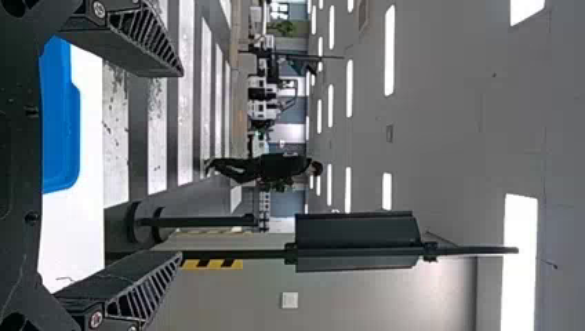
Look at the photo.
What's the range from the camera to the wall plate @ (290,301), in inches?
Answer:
88.6 in
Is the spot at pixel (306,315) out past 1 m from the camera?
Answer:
yep
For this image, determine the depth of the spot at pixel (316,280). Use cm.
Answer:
229.6 cm
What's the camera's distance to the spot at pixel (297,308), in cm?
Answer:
225.4 cm
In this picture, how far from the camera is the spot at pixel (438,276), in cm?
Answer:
239.1 cm
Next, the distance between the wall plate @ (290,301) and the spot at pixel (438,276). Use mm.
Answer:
1204 mm
